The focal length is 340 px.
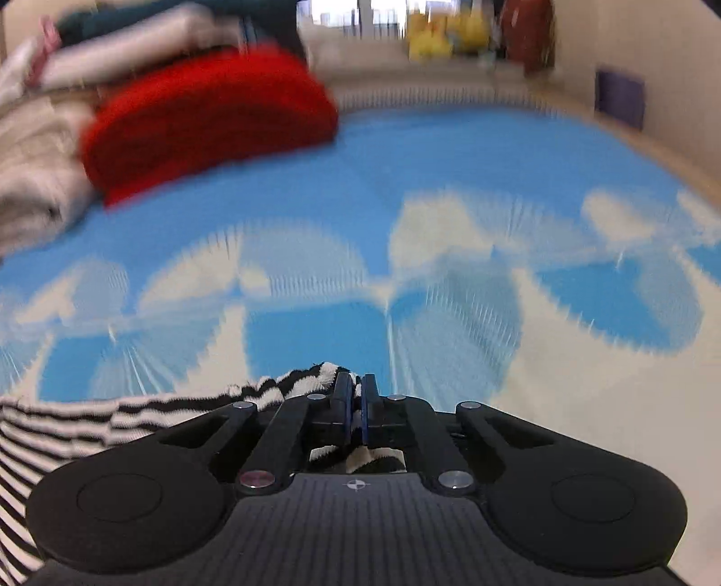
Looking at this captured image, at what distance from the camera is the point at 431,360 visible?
263 millimetres

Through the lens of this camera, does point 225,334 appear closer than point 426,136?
Yes

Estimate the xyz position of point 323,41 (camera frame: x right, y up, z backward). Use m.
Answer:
(-0.120, 0.903, -0.902)

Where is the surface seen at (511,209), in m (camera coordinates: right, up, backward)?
(0.214, 0.130, -0.423)

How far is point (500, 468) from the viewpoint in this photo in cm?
6.0

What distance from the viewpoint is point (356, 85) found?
976mm

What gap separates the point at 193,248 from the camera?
17.06 inches

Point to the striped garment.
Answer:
(67, 432)

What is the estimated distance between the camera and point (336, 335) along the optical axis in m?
0.294

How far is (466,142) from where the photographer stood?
2.082 ft

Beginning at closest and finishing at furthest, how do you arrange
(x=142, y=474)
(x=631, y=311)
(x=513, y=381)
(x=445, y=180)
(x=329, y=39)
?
(x=142, y=474) → (x=513, y=381) → (x=631, y=311) → (x=445, y=180) → (x=329, y=39)

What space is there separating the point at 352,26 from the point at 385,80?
94.0 centimetres

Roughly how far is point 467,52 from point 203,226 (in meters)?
1.179

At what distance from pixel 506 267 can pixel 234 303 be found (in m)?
0.290

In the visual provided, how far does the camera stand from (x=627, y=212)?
409 mm

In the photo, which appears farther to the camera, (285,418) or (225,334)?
(225,334)

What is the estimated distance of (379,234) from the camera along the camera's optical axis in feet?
1.318

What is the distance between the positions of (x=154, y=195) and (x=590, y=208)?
32.63 inches
